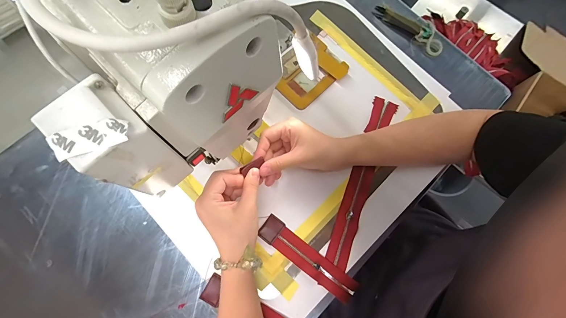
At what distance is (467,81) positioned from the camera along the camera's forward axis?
47.6cm

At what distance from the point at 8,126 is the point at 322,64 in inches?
18.54

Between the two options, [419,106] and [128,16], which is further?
[419,106]

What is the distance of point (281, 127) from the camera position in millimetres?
361

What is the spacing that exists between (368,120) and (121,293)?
41.7 centimetres

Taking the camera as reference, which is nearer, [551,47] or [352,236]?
[352,236]

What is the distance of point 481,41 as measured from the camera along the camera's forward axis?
2.241 feet

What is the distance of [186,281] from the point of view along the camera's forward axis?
1.216ft

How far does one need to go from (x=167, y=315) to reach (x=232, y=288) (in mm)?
116

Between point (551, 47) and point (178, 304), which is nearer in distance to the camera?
point (178, 304)

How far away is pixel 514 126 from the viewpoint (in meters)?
0.356

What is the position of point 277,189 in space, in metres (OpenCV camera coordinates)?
(-0.008, 0.043, 0.402)

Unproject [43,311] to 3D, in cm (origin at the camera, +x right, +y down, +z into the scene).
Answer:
(-29.6, 18.9, 35.1)

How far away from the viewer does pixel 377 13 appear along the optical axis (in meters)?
0.497

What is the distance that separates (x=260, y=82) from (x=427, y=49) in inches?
15.32

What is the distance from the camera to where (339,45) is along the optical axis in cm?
47.4

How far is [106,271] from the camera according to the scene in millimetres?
365

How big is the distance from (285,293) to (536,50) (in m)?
1.112

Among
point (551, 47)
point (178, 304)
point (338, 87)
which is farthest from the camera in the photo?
point (551, 47)

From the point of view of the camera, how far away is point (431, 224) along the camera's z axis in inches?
20.29

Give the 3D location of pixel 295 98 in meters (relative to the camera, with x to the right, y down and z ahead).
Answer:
(0.019, -0.094, 0.441)

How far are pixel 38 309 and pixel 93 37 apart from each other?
0.382 meters

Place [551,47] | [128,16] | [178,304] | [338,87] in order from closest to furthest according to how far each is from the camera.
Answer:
[128,16] → [178,304] → [338,87] → [551,47]
